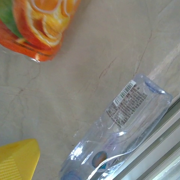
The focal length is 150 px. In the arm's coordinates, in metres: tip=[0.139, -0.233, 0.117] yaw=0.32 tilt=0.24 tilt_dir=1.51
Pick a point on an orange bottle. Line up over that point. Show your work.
Orange bottle: at (35, 26)
Spot straight below the gripper: (106, 109)
Error right in the image ≈ -0.054 m
Error up in the image ≈ 0.078 m
Image right, in the arm's axes = (cos(yaw), sin(yaw)) = (cos(0.32), sin(0.32)) = (0.949, 0.315)
Image up, in the arm's axes = (-sin(yaw), cos(yaw)) = (-0.315, 0.949)
Move = error right × image right + error up × image up = -0.054 × (0.949, 0.315) + 0.078 × (-0.315, 0.949) = (-0.076, 0.057) m
Target = tip + move = (0.139, -0.233) + (-0.076, 0.057) = (0.063, -0.176) m
Distance to move = √((-0.076)² + 0.057²) = 0.095 m
Lined up to begin with (within 0.02 m)? 0.095 ≥ 0.02, so no
